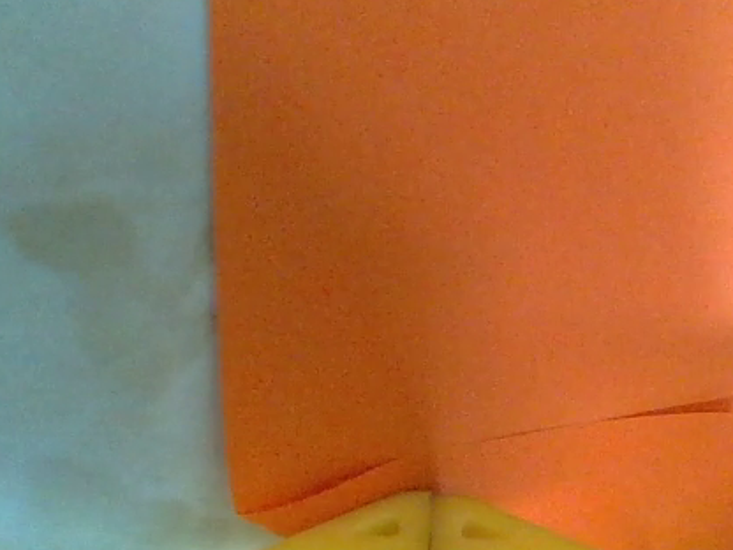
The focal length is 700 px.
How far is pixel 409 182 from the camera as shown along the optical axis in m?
0.074

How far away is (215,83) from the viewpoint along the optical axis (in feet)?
0.208

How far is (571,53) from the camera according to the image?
7.6 centimetres

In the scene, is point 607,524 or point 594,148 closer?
point 594,148

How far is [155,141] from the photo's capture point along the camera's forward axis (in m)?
0.063

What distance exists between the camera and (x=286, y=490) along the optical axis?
82 millimetres

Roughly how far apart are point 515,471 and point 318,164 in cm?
5.3

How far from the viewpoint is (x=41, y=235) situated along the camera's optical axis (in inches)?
2.47

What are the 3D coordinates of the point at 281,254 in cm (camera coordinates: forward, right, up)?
(7.2, -0.9, 0.2)

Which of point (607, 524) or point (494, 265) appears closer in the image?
point (494, 265)

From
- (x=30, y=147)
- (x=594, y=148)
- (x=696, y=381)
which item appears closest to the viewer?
(x=30, y=147)

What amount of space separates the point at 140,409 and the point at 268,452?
15 millimetres

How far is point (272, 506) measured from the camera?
0.082 metres

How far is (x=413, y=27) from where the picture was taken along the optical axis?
0.068m

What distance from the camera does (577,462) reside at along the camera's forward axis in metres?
0.100

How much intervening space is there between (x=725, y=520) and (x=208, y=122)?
0.114 meters

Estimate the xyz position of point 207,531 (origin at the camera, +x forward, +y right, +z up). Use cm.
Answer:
(8.1, -1.8, -2.9)

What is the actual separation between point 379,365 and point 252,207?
0.96 inches

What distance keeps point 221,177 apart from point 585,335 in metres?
0.053

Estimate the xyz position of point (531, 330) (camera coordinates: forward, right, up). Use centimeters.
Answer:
(8.8, 2.1, -0.7)

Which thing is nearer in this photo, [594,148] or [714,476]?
[594,148]

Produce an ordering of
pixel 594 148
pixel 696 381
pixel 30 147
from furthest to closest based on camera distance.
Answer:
pixel 696 381, pixel 594 148, pixel 30 147
